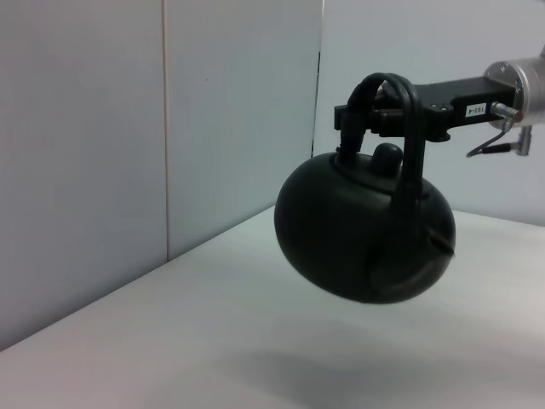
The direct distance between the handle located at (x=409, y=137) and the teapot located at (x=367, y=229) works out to 59 mm.
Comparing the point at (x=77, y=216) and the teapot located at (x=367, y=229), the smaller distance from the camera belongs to the teapot located at (x=367, y=229).
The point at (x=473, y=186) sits 839 mm from the camera.
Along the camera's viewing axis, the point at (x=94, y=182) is 503 mm out.
